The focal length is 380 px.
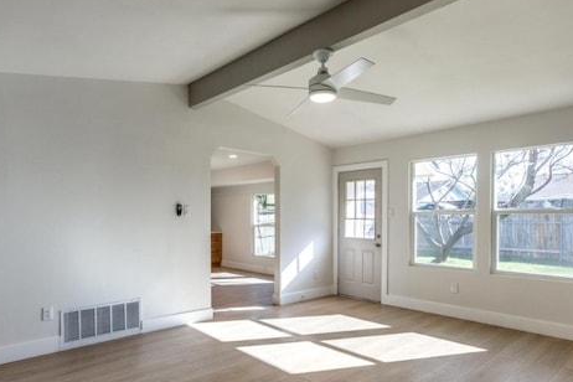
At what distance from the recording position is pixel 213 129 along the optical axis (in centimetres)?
490

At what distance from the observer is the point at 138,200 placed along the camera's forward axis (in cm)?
421

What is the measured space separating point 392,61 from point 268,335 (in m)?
3.03

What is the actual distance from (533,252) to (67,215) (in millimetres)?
5124

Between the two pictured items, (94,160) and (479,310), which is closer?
(94,160)

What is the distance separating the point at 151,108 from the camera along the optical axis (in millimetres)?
4347

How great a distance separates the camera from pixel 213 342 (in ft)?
12.7

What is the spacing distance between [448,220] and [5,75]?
5.29 meters

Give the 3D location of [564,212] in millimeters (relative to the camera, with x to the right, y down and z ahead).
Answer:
(3008, 248, 4369)

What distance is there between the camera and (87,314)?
12.3ft

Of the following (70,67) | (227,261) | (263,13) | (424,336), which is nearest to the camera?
(263,13)

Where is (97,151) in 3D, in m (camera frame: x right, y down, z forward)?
(-1.99, -0.41, 3.92)

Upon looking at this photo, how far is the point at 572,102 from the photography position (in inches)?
166

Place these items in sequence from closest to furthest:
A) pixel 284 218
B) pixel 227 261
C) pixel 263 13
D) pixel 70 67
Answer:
pixel 263 13
pixel 70 67
pixel 284 218
pixel 227 261

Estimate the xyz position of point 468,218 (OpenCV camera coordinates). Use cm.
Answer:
(234, 37, 512)

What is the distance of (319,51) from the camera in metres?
2.94

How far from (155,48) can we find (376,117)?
9.26 feet

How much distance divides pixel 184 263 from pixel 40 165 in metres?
1.89

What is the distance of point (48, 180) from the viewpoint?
11.8 feet

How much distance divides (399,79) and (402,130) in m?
1.62

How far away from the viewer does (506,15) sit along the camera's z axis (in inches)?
110

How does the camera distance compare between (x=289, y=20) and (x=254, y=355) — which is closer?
(x=289, y=20)

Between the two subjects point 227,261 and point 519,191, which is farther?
point 227,261
